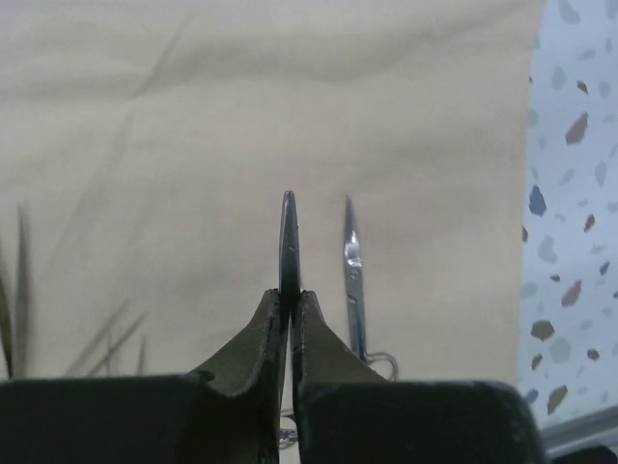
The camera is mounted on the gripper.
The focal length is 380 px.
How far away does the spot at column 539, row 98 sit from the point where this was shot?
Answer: Approx. 237 millimetres.
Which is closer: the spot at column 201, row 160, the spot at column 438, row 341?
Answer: The spot at column 201, row 160.
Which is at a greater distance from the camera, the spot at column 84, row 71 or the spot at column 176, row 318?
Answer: The spot at column 176, row 318.
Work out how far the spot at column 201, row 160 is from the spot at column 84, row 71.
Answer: Approx. 67 millimetres.
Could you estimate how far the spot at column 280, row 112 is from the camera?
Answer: Approx. 204 millimetres.
